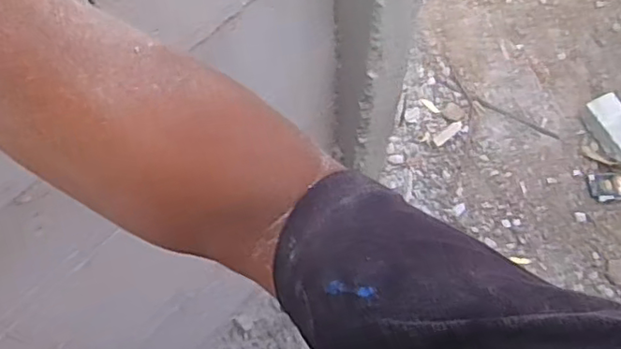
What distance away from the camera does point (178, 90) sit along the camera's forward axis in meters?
0.252

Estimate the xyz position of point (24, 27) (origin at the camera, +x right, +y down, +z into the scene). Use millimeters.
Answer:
(-94, -49, 201)

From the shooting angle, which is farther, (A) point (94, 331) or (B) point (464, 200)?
(B) point (464, 200)

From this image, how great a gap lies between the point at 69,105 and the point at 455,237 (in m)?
0.180

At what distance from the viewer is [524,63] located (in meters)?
1.692

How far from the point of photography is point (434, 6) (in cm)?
180.0

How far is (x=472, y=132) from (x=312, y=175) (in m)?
1.411

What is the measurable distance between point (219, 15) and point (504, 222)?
111.3 centimetres

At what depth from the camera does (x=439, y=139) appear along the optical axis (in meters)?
1.607

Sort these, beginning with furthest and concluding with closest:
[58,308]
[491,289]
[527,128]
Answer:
[527,128]
[58,308]
[491,289]

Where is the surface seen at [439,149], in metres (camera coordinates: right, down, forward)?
(0.342, -0.067, 1.592)

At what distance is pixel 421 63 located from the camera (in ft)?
5.424

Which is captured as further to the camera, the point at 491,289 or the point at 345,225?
the point at 345,225

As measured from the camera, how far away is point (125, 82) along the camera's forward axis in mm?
233

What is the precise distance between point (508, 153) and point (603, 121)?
10.10 inches

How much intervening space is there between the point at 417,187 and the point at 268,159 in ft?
4.308

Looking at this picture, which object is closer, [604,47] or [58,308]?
[58,308]

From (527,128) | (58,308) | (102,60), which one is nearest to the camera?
(102,60)

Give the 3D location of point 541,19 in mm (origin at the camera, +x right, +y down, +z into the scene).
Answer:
(675, -453, 1724)

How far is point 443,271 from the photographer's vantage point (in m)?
0.253

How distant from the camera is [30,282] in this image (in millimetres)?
1342

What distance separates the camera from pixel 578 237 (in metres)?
1.503
